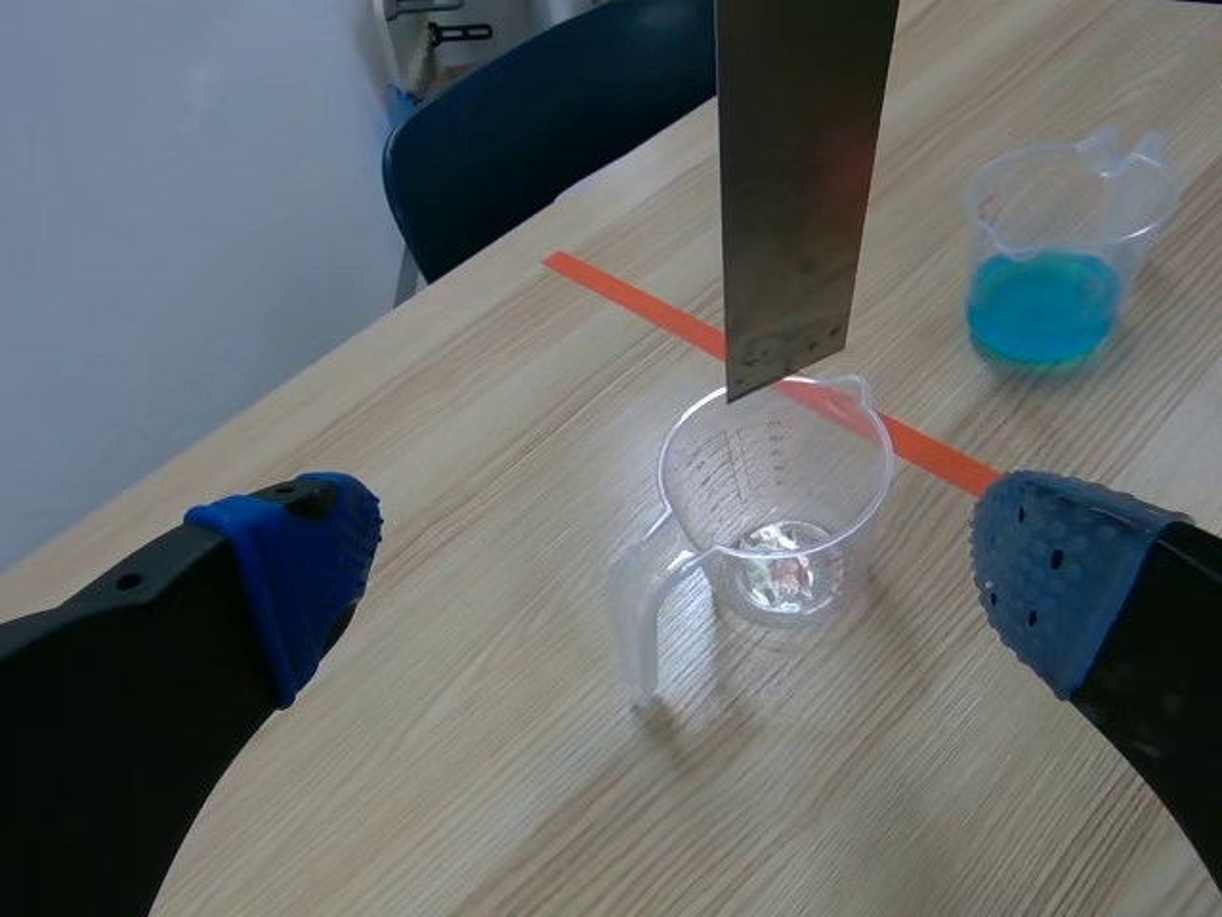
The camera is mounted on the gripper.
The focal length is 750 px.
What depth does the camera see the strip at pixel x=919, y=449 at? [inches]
15.5 in

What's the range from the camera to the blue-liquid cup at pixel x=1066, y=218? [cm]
42.3 cm

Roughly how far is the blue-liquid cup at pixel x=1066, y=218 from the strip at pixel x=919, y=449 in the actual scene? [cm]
16.7 cm

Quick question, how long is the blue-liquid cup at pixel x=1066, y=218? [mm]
113 mm

